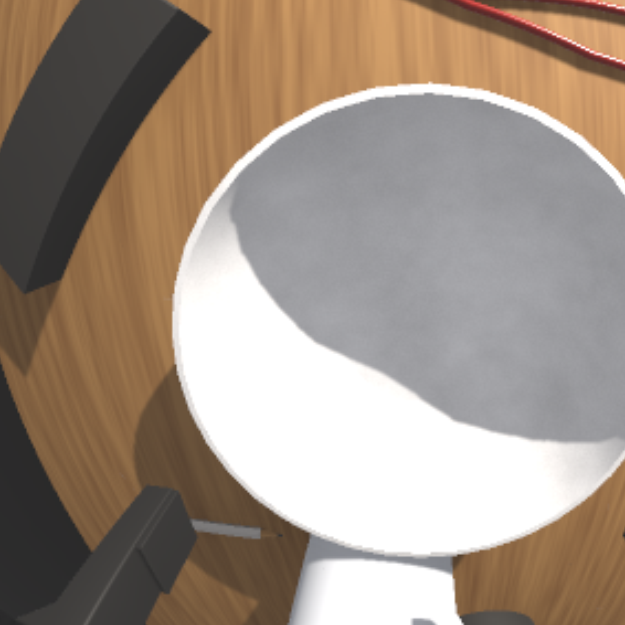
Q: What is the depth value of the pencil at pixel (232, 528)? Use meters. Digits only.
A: 0.231
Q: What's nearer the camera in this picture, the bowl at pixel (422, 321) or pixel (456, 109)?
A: pixel (456, 109)
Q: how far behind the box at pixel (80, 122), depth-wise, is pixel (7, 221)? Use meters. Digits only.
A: 0.024
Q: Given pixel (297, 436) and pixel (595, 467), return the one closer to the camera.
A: pixel (595, 467)
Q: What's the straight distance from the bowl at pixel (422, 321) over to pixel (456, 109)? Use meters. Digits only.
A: 0.090
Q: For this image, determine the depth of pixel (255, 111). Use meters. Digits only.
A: 0.164
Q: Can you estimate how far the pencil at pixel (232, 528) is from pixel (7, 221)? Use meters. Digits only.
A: 0.219
